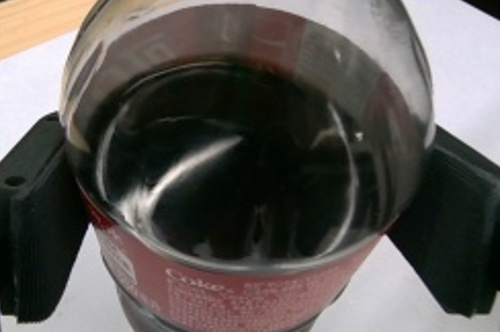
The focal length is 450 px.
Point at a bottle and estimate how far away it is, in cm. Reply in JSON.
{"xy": [248, 117], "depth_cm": 6.8}
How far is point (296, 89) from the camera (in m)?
0.068
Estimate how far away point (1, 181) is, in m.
0.077
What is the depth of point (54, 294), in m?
0.084
